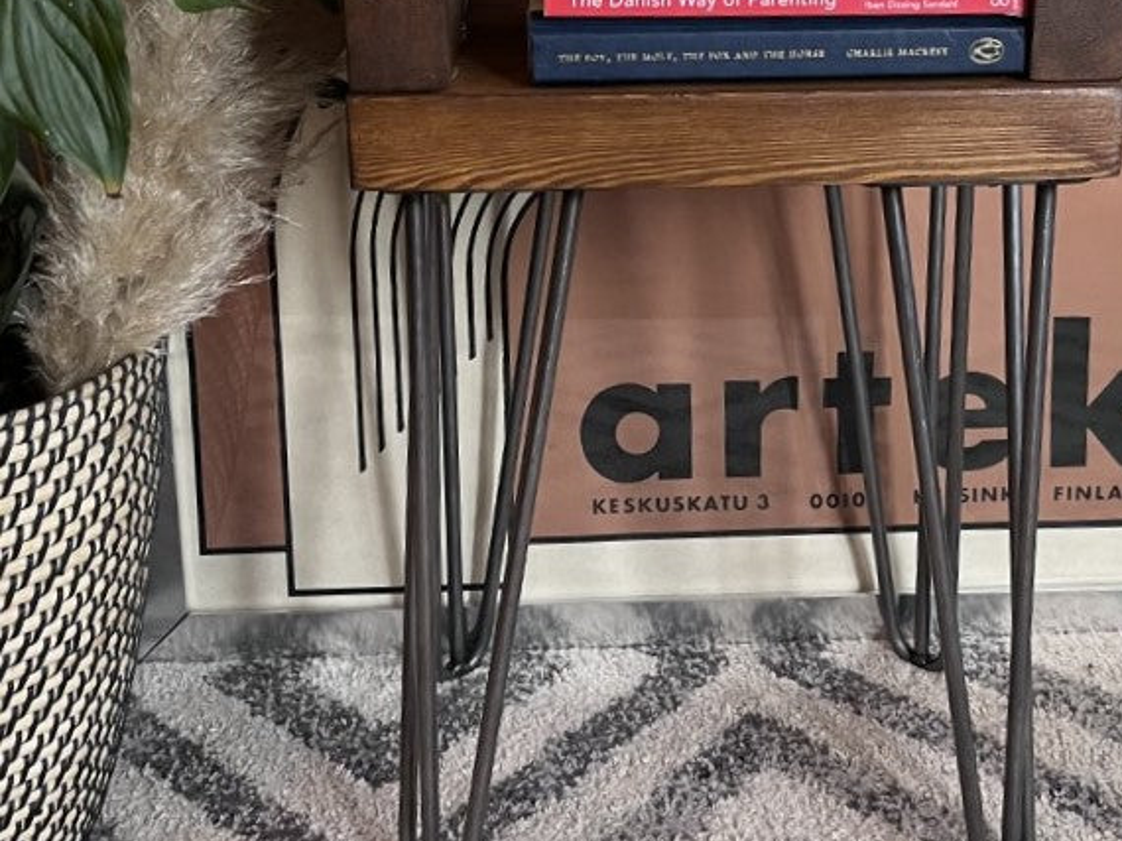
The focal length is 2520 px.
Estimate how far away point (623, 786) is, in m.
1.26
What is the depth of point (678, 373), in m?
1.38
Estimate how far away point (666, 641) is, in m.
1.40
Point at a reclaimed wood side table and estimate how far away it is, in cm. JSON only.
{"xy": [493, 125], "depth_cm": 107.2}
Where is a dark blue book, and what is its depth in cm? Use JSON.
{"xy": [768, 48], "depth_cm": 108.2}
